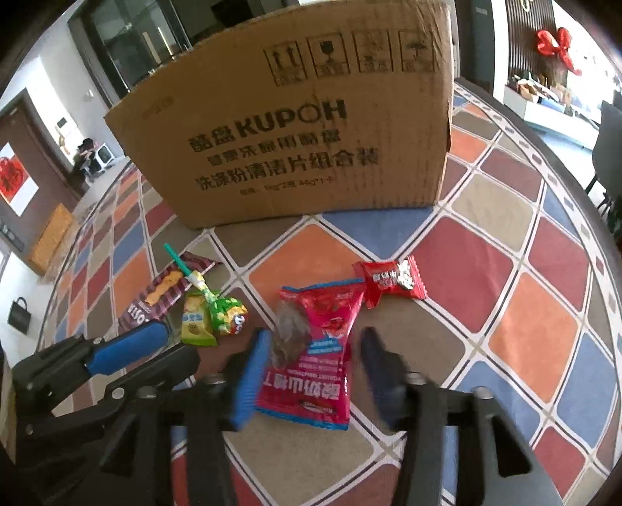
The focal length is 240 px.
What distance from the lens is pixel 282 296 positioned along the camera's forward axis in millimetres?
135

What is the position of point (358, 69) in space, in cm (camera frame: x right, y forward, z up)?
(2.1, 8.4, 9.4)

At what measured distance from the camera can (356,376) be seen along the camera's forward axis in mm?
119

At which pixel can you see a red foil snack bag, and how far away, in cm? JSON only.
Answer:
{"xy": [315, 357], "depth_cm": 10.8}

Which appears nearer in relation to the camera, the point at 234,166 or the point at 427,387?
the point at 427,387

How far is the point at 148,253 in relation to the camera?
0.226 m

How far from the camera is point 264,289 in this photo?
6.40 inches

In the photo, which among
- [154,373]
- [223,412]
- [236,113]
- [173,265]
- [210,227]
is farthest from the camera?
[210,227]

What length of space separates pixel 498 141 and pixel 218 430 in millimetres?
350

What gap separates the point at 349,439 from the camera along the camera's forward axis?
101 millimetres

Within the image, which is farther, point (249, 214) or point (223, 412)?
point (249, 214)

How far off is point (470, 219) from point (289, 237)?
14.1 cm

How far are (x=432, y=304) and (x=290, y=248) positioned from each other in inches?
4.17

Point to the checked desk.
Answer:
(536, 318)

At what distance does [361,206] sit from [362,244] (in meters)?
0.031

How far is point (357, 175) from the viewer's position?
0.146 m

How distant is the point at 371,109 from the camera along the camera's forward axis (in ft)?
0.339

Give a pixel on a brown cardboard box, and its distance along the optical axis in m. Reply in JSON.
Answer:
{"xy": [295, 129], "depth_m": 0.119}

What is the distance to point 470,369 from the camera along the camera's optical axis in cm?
10.3

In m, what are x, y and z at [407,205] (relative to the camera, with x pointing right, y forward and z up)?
(0.070, 0.166, 0.047)
